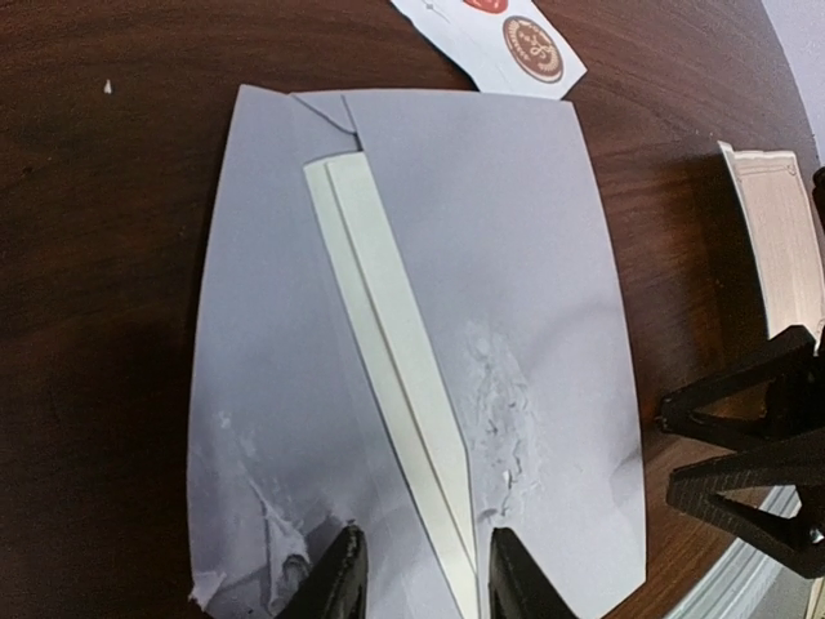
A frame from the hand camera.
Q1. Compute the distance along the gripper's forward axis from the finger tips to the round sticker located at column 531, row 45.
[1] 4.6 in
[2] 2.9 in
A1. 1

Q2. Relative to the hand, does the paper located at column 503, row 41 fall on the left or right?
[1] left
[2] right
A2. 2

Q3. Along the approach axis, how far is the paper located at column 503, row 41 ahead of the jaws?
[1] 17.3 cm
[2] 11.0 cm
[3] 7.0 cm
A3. 2

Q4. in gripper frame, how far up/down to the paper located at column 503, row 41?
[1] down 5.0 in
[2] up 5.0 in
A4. 2

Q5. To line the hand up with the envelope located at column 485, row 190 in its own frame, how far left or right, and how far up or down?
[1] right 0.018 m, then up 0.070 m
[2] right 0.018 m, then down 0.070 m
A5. 1

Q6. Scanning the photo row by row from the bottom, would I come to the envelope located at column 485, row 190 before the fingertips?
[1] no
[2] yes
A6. 1

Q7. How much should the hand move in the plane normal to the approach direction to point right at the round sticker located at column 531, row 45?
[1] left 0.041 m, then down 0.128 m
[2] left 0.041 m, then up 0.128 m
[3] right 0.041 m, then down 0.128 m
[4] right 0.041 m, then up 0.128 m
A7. 4

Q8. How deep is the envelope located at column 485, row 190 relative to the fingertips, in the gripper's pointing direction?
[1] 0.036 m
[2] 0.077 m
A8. 2

